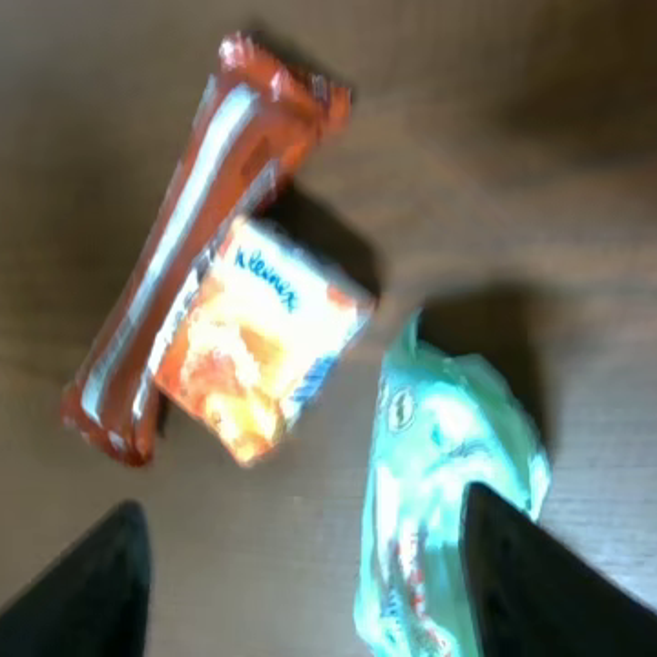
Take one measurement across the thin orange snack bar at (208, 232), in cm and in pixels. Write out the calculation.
Physical size ≈ 16.7 cm
Edges: (101, 447), (291, 67)
Size in pixels = sqrt((291 - 101)^2 + (447 - 67)^2) = 425 px
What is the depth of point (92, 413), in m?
0.244
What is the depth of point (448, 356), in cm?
19.7
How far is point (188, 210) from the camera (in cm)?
21.1
